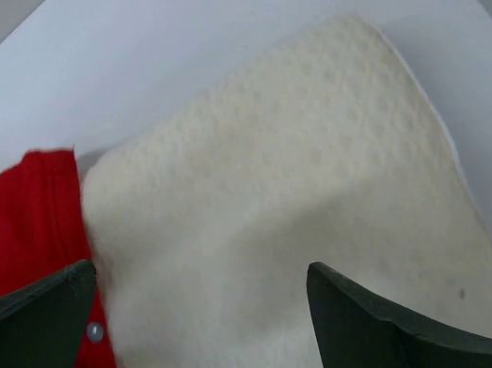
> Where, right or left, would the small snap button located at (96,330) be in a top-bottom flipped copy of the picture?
Left
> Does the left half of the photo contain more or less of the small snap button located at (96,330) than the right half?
More
